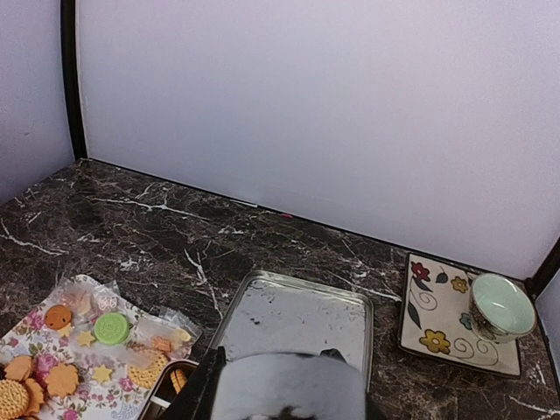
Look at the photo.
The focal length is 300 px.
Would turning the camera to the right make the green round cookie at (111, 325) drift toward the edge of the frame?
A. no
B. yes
B.
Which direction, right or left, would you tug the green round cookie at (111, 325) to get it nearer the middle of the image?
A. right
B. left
A.
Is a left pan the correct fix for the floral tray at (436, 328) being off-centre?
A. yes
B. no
B.
